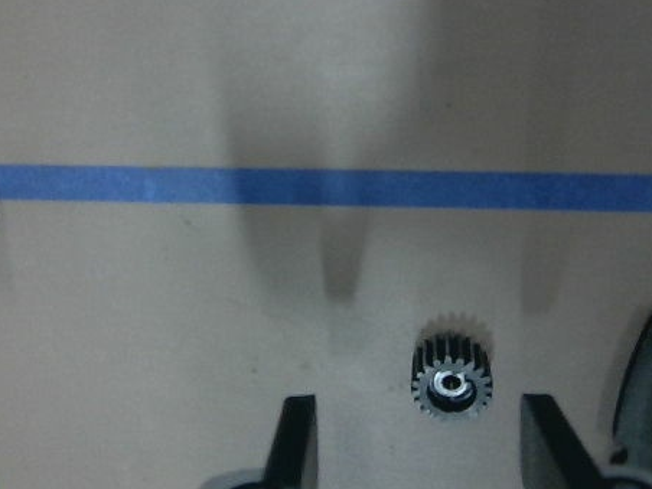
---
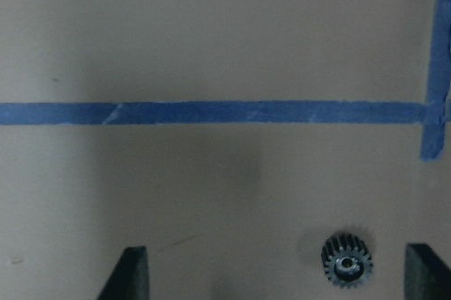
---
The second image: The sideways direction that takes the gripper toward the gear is right.
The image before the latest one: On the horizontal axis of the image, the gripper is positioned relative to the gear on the left.
